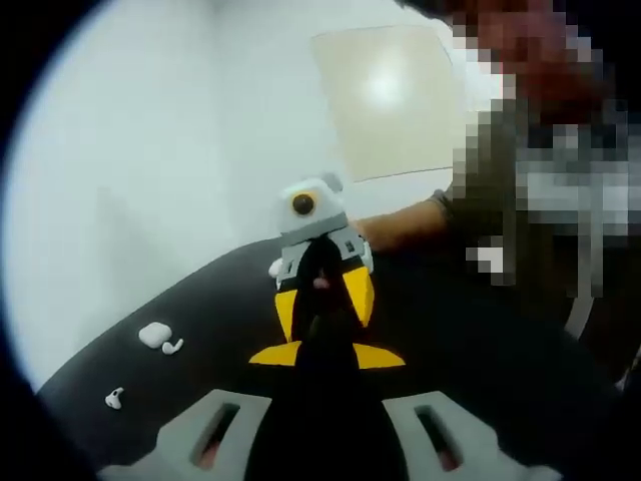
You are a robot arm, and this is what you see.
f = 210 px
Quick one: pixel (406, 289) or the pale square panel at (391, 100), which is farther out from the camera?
the pale square panel at (391, 100)
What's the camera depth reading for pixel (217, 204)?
778 millimeters
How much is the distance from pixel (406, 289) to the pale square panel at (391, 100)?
761 millimeters
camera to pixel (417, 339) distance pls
143 millimeters
